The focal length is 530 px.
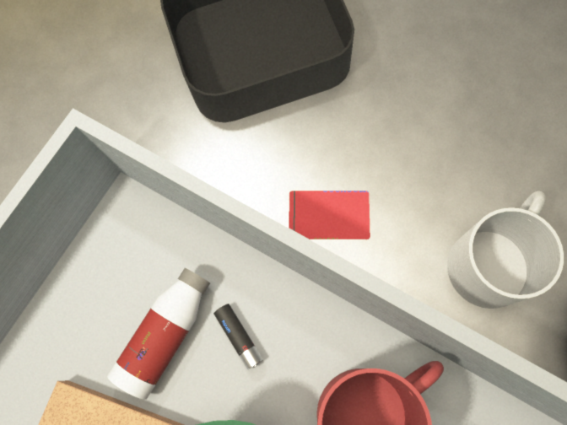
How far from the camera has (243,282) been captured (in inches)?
21.64

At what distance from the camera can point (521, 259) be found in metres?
0.54

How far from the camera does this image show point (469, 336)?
410 millimetres

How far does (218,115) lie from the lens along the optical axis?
0.59 m

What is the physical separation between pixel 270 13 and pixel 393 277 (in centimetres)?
34.5

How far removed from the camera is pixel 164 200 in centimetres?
58.0

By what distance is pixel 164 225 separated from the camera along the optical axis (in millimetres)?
571

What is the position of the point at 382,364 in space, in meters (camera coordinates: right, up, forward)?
(0.097, -0.149, 0.519)

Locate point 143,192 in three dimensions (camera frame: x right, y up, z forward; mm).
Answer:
(-154, 22, 583)

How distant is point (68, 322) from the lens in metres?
0.55

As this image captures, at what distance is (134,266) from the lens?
56.0 centimetres

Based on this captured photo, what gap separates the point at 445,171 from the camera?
0.57 metres

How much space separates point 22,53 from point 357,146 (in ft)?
1.37

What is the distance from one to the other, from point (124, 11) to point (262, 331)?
0.42 metres

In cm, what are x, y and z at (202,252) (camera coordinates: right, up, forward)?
(-8.6, -4.2, 56.1)
